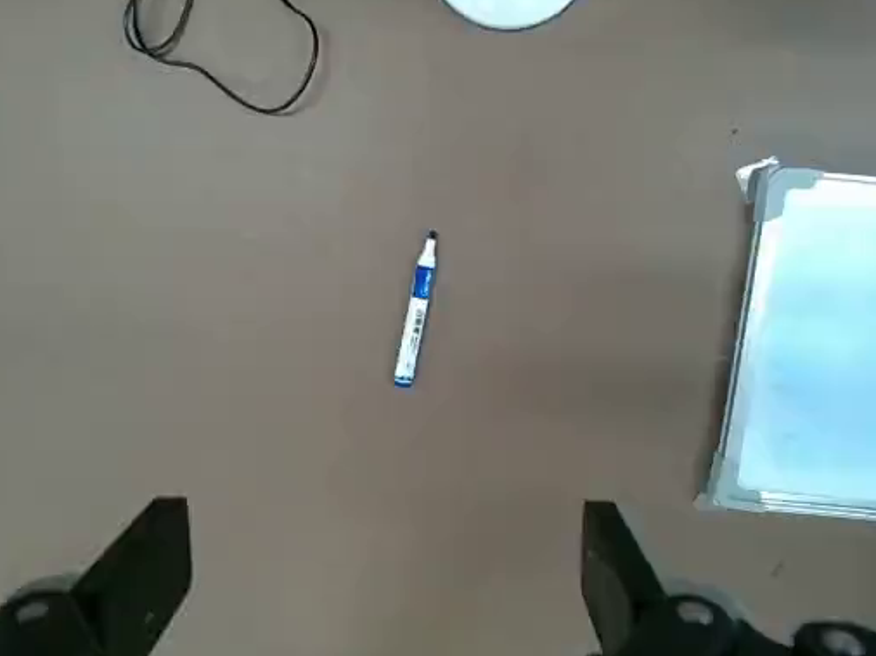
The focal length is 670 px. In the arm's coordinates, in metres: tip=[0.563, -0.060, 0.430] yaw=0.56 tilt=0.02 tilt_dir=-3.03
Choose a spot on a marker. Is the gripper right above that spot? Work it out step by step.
Marker: pixel (418, 308)
Going straight down, the gripper lands at: (433, 293)
Error right in the image ≈ -0.013 m
Error up in the image ≈ -0.012 m
Image right, in the arm's axes = (cos(yaw), sin(yaw)) = (cos(0.56), sin(0.56)) = (0.847, 0.531)
Image up, in the arm's axes = (-sin(yaw), cos(yaw)) = (-0.531, 0.847)
Move = error right * image right + error up * image up = -0.013 * (0.847, 0.531) + (-0.012) * (-0.531, 0.847) = (-0.005, -0.017) m
Target = tip + move = (0.563, -0.060) + (-0.005, -0.017) = (0.558, -0.077) m
Length of the move = sqrt((-0.005)^2 + (-0.017)^2) = 0.018 m
Lined up (within 0.02 m)? 0.018 < 0.02, so yes
